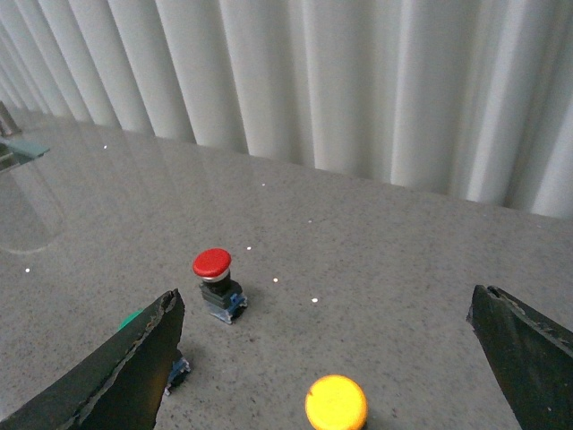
Question: Is the yellow cap positioned less than 0.2 m from the arm's fingertips? True or false?
Answer: True

